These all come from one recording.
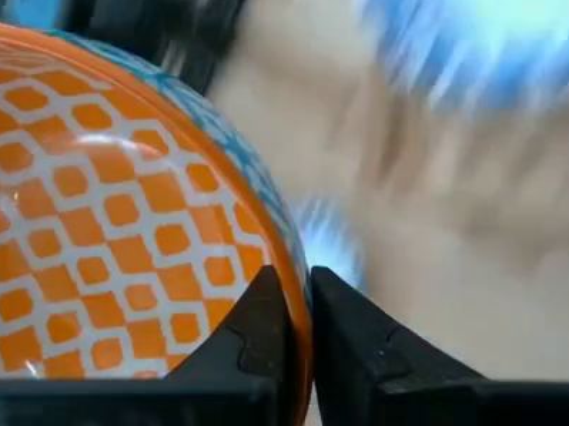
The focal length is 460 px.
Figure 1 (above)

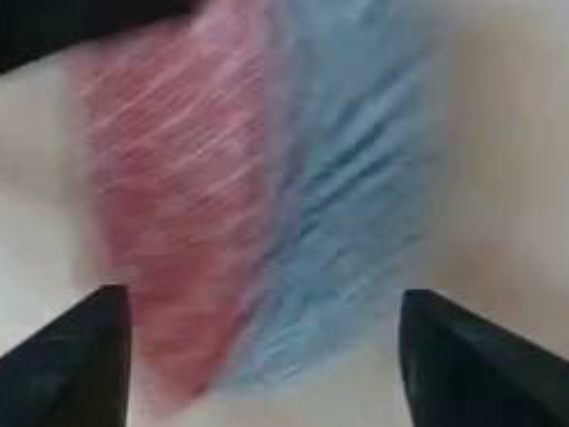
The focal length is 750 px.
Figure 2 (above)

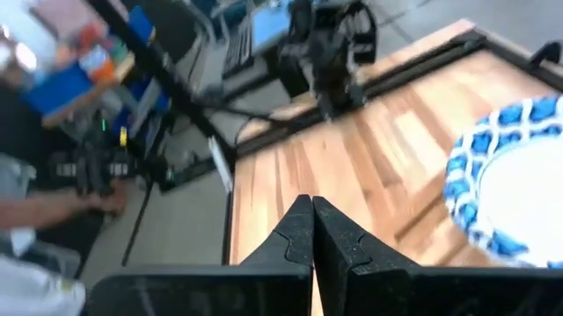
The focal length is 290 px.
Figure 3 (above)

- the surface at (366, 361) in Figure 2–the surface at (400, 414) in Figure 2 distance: 0.6 in
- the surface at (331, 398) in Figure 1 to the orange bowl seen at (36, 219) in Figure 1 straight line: 4.2 in
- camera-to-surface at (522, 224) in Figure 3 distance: 10.0 in
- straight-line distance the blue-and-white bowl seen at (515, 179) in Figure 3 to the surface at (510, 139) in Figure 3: 1.7 in
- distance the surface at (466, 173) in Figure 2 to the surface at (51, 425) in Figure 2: 4.7 in
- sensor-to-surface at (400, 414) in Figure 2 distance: 7.4 in
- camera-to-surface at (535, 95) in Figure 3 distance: 21.9 in
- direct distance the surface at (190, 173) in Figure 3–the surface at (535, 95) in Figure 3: 36.8 in
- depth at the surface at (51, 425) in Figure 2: 2.6 in
